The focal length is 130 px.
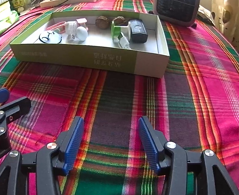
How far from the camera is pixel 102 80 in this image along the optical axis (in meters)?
0.16

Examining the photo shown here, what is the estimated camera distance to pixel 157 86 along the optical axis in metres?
0.16

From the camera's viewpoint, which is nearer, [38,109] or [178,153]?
[178,153]

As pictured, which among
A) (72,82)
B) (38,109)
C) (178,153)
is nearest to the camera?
(178,153)

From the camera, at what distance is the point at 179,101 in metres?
0.14

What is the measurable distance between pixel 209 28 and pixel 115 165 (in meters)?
0.45

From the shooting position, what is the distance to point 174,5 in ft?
0.80

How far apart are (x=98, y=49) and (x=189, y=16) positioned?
255mm

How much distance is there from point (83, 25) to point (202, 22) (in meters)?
0.39

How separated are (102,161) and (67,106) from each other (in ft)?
0.22

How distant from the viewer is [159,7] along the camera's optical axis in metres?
0.26

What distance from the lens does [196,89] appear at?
15.7cm

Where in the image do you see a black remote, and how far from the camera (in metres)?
(138, 30), 0.195 metres

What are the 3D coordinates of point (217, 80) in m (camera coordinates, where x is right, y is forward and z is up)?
(0.156, 0.170, 0.023)

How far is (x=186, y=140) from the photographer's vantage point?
11.7 centimetres

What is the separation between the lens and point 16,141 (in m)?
0.10

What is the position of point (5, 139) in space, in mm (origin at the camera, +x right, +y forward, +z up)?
(-78, 65, -32)

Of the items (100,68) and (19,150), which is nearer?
(19,150)
